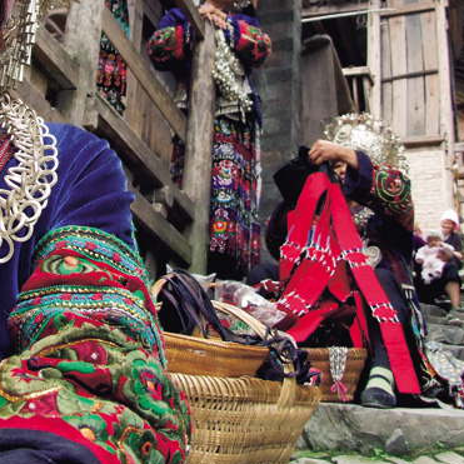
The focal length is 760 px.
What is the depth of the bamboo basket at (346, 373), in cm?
399.0
